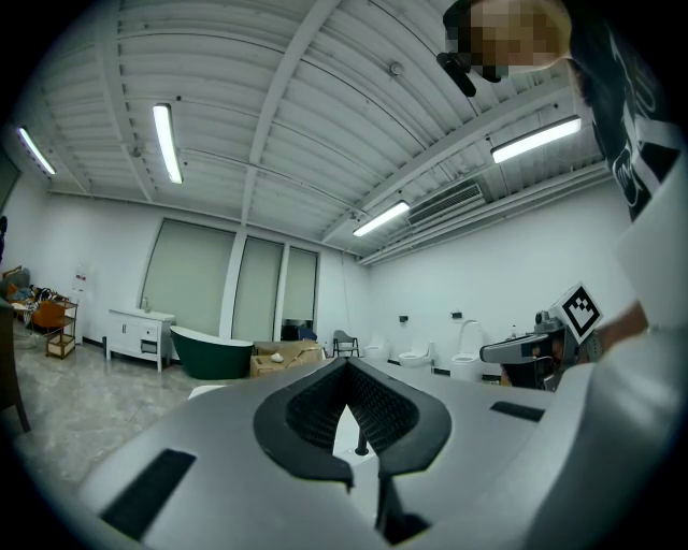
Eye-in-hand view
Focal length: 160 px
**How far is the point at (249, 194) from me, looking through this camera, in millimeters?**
About 2229 millimeters.

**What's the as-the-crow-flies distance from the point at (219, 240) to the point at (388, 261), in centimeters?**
About 400.3 centimeters.

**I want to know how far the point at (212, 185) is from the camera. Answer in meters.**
About 2.061 meters.

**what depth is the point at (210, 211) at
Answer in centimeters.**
About 245.8 centimeters.

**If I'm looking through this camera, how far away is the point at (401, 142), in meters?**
About 1.589 meters.

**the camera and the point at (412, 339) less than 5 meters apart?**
Yes.

